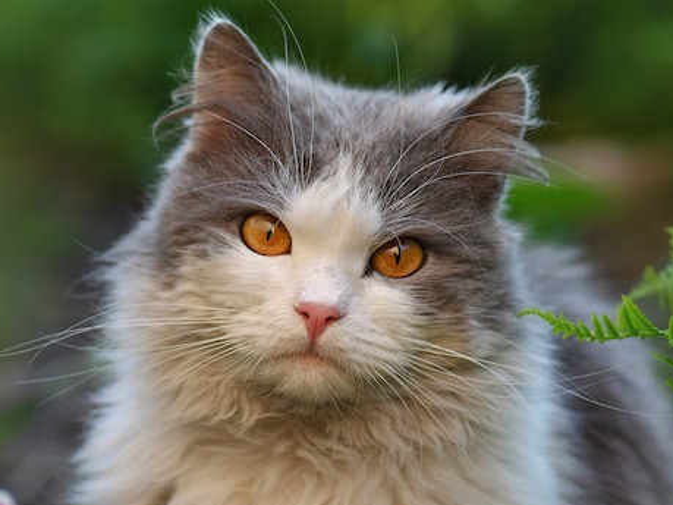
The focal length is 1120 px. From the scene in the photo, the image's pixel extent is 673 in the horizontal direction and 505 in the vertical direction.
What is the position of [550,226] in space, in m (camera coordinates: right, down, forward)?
(0.84, -0.10, 4.39)

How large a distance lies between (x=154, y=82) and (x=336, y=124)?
3.09 meters

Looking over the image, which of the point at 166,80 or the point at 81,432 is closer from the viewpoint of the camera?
the point at 81,432

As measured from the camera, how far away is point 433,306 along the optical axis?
2.18 metres

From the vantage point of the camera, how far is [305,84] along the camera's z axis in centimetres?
253

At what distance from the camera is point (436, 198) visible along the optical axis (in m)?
2.30

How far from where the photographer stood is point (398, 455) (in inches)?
88.4

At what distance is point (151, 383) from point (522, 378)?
30.4 inches

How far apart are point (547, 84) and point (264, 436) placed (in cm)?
393

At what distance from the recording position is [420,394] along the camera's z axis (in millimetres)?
2209

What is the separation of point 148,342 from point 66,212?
9.68 ft

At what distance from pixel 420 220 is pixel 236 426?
556mm

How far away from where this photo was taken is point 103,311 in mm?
2446

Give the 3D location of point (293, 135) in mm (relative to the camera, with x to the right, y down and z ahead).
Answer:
(-86, -236, 2273)

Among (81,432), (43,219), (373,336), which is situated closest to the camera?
(373,336)

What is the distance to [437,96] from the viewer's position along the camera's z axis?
265 centimetres

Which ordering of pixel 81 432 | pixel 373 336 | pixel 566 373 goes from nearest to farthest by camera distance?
1. pixel 373 336
2. pixel 566 373
3. pixel 81 432

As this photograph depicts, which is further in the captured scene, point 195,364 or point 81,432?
point 81,432

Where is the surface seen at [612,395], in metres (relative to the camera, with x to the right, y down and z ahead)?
(0.68, 0.35, 2.75)

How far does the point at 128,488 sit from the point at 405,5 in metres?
3.53

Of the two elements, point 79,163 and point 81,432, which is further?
point 79,163

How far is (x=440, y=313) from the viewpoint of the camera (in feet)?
7.15

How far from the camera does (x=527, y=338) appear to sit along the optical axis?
2.35 m
